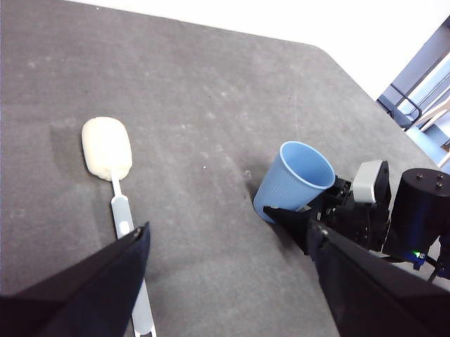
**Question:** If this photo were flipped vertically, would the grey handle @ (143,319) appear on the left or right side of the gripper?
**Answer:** Left

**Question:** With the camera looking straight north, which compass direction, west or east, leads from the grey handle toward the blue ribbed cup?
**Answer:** East

